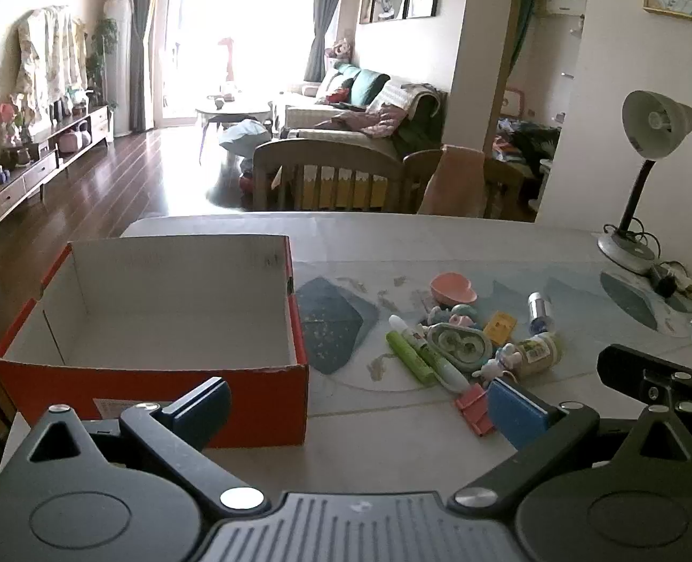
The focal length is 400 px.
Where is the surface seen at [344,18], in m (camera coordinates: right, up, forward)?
(-0.039, 3.151, 4.068)

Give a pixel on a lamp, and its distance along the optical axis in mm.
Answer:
(641, 180), 735 mm

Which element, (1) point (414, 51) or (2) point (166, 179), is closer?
(1) point (414, 51)

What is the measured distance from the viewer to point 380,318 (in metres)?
0.52

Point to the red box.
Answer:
(150,384)

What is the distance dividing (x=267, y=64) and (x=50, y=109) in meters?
2.59

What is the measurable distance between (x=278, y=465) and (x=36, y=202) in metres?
3.26

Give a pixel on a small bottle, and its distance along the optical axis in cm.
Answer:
(540,351), 42.7 cm

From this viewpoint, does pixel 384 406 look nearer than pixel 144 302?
Yes

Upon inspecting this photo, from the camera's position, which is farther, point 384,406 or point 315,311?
point 315,311

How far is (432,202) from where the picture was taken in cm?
127.9

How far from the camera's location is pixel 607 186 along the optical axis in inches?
42.36

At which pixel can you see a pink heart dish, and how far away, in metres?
(452, 289), 0.564 metres

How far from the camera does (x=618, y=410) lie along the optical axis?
1.313 ft

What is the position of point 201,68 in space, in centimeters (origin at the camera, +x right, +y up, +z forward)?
(-174.4, 255.0, 409.9)

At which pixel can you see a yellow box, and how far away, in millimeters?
[499, 328], 476 millimeters

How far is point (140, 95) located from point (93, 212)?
2399 millimetres

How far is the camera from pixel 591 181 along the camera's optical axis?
114.8 centimetres

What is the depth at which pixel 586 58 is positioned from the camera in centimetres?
105.3

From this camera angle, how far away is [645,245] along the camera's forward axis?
80.3cm

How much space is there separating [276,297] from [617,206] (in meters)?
1.13

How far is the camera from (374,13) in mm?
3278
